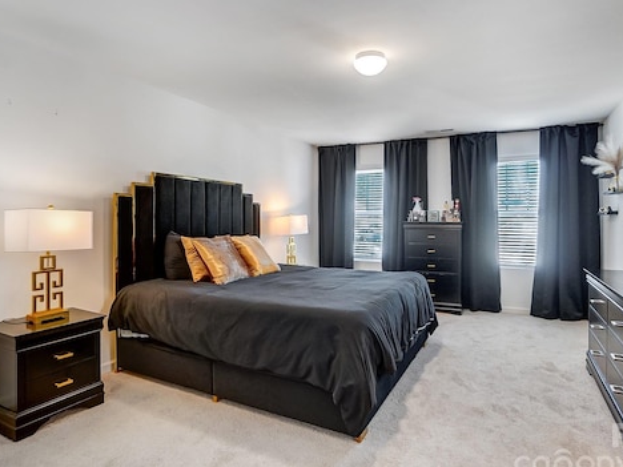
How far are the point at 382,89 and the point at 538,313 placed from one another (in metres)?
3.68

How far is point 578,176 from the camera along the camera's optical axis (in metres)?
4.81

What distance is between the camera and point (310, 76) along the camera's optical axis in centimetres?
328

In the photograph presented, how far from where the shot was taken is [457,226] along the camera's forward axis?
5228 millimetres

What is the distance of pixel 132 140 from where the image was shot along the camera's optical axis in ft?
11.6

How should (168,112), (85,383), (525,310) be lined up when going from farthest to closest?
(525,310) → (168,112) → (85,383)

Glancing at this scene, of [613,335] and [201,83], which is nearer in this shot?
[613,335]

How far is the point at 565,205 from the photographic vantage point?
487cm

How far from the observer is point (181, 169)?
4.01 m

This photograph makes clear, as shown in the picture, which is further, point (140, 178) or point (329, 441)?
point (140, 178)

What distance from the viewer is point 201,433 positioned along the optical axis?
94.1 inches

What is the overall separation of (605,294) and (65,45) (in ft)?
14.0

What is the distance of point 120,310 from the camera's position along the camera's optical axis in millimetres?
3195

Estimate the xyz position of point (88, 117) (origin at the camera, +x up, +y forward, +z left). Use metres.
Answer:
(0.98, 3.19, 1.86)

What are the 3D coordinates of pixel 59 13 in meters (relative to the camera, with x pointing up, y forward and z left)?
(1.37, 2.36, 1.57)

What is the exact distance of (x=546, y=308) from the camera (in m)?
4.97

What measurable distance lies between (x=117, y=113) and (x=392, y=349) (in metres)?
3.05

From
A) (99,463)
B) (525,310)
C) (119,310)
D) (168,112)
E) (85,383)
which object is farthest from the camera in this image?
(525,310)

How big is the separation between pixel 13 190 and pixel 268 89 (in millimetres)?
2209

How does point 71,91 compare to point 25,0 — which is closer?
point 25,0

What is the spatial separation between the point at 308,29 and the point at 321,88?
1.14 metres

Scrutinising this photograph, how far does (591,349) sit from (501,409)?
1172mm

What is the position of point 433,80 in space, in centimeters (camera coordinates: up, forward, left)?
(139, 333, -110)
